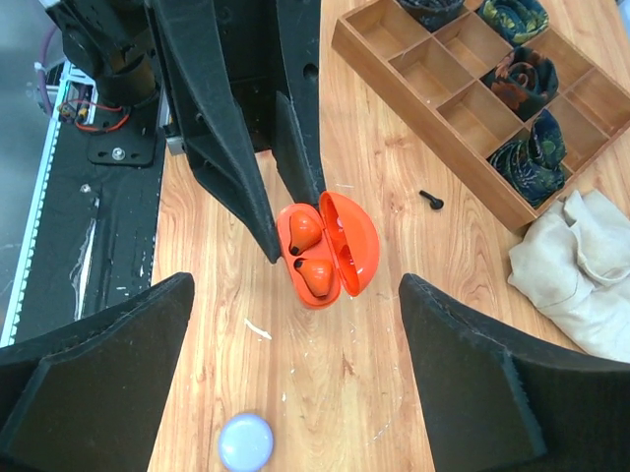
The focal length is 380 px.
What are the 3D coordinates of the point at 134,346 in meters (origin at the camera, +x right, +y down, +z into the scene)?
(-0.047, 0.030, 0.101)

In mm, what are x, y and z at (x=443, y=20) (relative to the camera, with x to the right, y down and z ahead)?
(172, -279, 496)

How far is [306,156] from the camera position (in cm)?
18.1

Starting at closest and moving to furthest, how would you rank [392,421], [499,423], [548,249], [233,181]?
[499,423], [233,181], [392,421], [548,249]

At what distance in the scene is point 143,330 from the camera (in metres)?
0.11

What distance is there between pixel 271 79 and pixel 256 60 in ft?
0.04

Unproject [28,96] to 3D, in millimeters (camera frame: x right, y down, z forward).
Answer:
(-330, -159, 441)

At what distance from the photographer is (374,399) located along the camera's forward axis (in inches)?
15.31

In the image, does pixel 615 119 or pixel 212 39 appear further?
pixel 615 119

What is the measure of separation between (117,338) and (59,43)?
0.53 meters

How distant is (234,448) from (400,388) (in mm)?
173

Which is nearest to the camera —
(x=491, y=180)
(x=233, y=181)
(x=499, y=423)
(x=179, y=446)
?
(x=499, y=423)

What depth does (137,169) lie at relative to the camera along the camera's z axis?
1.414 ft

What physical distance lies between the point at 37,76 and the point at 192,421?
16.83 inches

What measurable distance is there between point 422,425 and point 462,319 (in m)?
0.35

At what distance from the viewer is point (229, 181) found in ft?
0.66

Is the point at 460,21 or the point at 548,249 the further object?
the point at 460,21

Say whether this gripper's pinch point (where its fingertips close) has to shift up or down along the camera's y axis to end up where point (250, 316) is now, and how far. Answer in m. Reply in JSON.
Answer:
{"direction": "down", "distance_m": 0.066}

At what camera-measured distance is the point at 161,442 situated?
0.35 metres

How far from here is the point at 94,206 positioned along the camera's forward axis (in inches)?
16.10

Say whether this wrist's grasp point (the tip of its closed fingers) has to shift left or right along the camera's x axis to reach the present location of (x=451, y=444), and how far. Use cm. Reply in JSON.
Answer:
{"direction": "right", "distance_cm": 4.2}

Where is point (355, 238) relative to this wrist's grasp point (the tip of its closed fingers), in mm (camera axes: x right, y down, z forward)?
(24, -18, 9)

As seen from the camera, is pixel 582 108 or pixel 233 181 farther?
pixel 582 108

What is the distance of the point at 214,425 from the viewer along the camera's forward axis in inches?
14.21

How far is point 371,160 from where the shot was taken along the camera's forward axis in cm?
48.0

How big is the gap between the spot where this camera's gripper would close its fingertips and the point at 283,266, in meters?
0.27

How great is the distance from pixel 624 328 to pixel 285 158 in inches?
17.68
